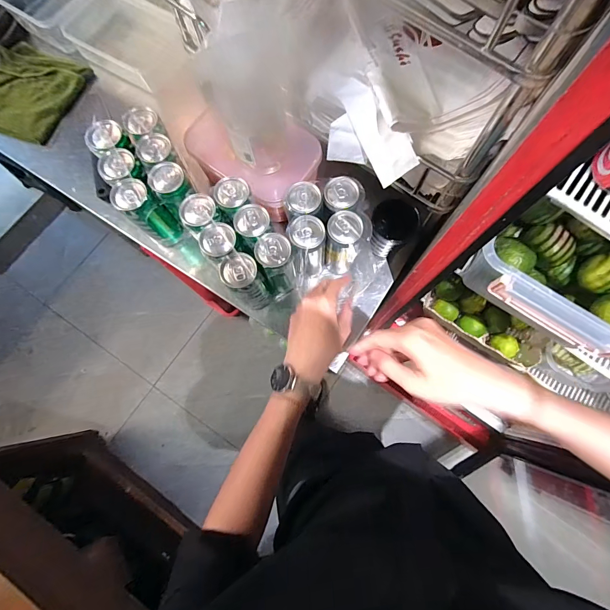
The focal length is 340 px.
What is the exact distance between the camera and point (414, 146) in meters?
0.491

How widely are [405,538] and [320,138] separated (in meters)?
0.566

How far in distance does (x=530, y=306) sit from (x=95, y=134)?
690mm

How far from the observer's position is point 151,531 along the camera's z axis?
48.35 inches

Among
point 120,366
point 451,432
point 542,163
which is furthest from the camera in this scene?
point 120,366

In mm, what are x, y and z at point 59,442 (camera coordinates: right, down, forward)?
(-790, 441, 1178)

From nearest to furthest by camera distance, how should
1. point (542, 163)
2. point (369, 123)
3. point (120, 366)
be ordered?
point (542, 163), point (369, 123), point (120, 366)

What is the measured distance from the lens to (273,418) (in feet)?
1.240

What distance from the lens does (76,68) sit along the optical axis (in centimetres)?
73.8

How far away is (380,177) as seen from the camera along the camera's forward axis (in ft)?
1.719

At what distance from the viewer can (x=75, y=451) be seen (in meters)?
1.217

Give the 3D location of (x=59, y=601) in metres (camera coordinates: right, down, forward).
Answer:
(-0.490, 0.592, 0.741)

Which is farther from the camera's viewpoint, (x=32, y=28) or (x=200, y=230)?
(x=32, y=28)

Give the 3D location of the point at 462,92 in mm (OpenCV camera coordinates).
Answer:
(223, -301, 465)

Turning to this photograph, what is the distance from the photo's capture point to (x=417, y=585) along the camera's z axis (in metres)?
0.218

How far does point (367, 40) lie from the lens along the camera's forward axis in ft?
1.670

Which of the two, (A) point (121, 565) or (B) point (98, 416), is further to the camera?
(B) point (98, 416)

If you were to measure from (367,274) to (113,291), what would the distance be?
4.061ft

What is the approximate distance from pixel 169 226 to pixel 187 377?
91.6 centimetres

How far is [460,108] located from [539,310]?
299mm

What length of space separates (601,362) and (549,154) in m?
0.468

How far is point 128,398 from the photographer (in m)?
1.390

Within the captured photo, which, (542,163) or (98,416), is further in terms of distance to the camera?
(98,416)
